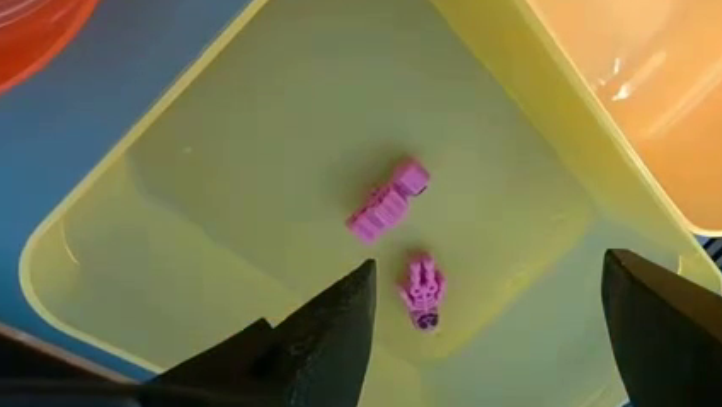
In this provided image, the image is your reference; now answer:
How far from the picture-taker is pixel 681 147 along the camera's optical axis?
0.208 m

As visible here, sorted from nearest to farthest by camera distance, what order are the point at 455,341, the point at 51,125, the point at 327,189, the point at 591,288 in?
the point at 51,125 → the point at 327,189 → the point at 591,288 → the point at 455,341

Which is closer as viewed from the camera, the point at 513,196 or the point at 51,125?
the point at 51,125

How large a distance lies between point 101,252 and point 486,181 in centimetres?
13.5

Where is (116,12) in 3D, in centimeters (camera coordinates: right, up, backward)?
(-7.0, 5.5, -16.5)

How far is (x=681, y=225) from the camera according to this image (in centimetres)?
16.4

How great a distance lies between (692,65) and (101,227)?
220mm

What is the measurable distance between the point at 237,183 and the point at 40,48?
7.8 cm

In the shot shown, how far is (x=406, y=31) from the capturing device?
18.2 centimetres

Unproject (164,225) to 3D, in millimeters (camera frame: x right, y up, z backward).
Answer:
(-65, -7, -193)

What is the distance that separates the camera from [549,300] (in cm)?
24.2

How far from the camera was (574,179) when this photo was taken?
225 millimetres

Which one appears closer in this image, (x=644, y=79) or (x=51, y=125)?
(x=51, y=125)

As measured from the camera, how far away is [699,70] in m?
0.208

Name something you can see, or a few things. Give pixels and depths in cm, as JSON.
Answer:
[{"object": "yellow tray", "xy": [217, 208], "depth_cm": 20.0}]

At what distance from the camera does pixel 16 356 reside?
206 millimetres

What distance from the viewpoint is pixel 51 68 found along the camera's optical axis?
17.1 cm

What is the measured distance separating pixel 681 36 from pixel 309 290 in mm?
179
